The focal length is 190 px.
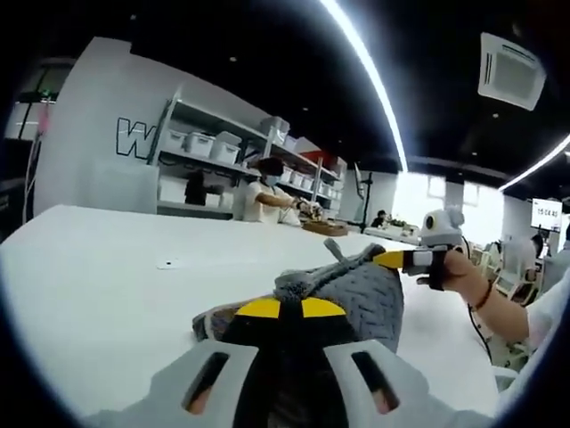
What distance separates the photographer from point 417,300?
11.76 inches

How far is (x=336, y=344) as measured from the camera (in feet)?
0.20

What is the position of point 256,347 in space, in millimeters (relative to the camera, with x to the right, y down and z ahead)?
(-13, 54, 63)

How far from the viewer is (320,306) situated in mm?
95

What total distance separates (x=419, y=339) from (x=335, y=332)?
223 millimetres

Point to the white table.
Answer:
(107,286)

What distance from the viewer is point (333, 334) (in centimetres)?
6.8

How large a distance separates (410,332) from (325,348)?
235 millimetres

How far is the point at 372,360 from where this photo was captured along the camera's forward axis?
47mm

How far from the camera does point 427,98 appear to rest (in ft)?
5.89

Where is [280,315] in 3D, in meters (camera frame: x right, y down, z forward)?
(-0.004, 0.051, 0.086)

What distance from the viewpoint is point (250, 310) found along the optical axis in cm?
9.0

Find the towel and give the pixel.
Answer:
(352, 294)

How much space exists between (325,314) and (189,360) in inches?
2.68

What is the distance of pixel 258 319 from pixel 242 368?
0.04 m

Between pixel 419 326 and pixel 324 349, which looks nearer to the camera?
pixel 324 349

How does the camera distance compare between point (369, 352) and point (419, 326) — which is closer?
point (369, 352)

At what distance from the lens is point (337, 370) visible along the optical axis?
0.04 metres
